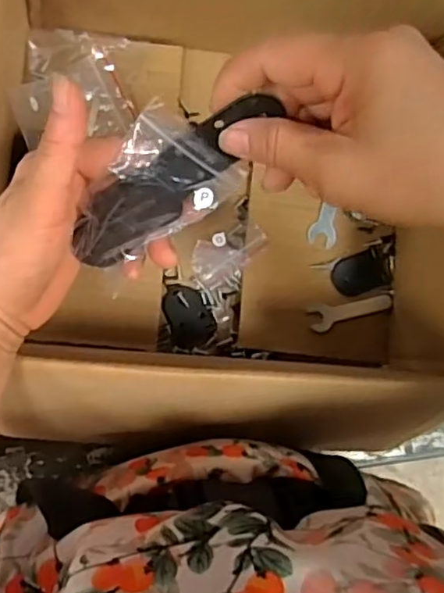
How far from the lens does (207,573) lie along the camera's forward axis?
245 mm

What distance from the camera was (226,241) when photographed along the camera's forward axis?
0.473m

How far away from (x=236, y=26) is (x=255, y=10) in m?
0.021

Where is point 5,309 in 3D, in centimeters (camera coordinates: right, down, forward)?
(-10.2, 0.6, 27.4)

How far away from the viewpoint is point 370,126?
0.774 ft

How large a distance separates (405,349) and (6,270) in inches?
12.58

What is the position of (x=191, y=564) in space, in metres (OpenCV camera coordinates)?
(-0.014, 0.105, 0.248)

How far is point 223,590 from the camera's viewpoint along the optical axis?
0.235m

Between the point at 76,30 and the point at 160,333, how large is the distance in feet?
0.772

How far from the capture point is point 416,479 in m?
1.509

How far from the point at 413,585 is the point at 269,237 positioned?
289 millimetres

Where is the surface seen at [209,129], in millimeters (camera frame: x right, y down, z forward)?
(-7, -77, 282)

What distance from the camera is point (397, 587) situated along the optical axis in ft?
0.751

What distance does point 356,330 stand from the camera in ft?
1.650

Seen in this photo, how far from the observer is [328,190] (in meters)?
0.253

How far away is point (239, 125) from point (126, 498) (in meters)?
0.208

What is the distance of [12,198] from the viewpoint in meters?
0.262
